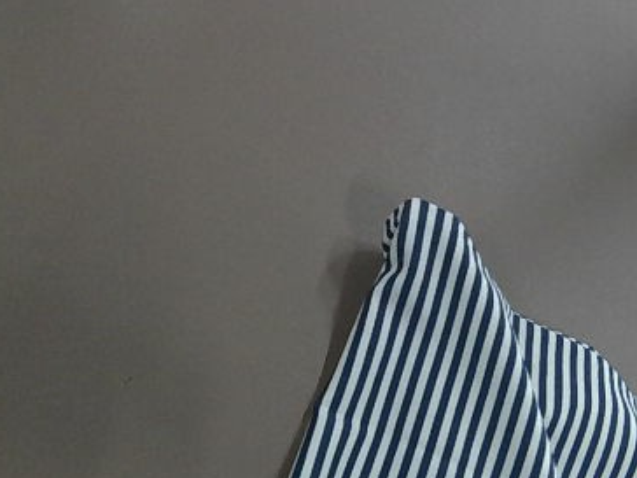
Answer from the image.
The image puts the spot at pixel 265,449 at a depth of 11 inches.
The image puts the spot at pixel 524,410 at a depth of 11 inches.
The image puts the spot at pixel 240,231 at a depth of 12 inches.
